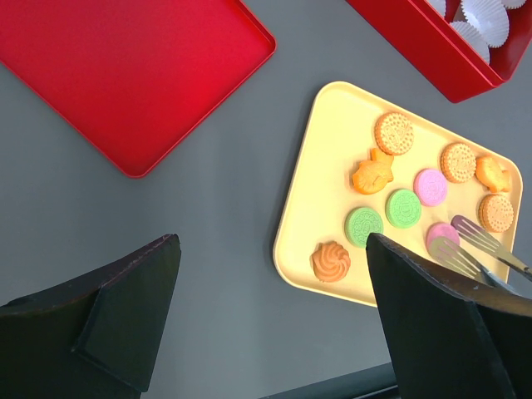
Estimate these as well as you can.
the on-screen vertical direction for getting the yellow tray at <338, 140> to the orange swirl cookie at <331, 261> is down
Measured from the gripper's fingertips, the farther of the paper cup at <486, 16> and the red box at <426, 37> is the paper cup.
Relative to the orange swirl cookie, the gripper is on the left.
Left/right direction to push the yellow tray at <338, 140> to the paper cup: right.
